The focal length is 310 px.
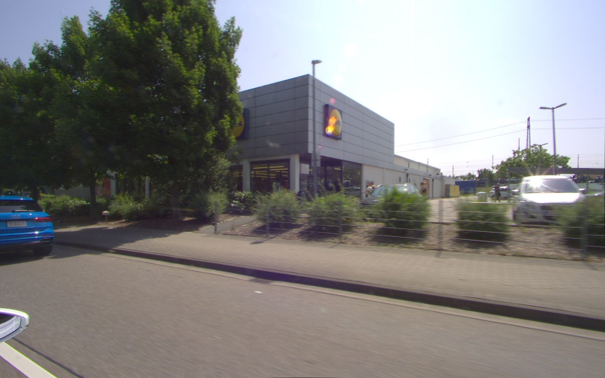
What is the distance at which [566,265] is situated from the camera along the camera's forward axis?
5662mm

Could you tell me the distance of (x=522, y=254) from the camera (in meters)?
6.44

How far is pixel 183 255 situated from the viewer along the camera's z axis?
7.40 meters

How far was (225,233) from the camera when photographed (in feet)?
35.2

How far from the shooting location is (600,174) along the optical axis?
25413mm

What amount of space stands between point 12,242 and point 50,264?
88 centimetres

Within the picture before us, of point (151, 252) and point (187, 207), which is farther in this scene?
point (187, 207)

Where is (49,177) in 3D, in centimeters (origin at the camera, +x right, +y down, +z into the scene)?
(-1382, -88, 1686)

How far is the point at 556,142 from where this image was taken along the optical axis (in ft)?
64.3

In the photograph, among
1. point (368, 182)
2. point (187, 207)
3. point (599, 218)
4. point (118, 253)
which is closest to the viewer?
point (599, 218)

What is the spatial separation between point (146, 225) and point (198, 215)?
8.74 feet

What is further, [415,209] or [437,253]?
[415,209]

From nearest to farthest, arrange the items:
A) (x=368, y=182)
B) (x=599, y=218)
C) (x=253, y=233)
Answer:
(x=599, y=218), (x=253, y=233), (x=368, y=182)

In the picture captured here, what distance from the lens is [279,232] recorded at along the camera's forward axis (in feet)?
33.5

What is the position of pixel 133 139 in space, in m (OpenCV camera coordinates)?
(-6.65, -2.08, 12.18)

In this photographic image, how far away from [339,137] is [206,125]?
10429 millimetres

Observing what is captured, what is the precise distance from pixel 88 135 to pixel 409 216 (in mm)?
11438

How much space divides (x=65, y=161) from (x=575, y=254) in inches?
896

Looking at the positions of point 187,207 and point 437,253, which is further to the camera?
point 187,207

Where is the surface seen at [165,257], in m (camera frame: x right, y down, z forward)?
(-3.31, 1.45, 7.44)

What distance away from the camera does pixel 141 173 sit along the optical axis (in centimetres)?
1248

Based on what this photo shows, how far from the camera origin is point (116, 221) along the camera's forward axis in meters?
15.9

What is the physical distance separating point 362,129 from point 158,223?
1682cm
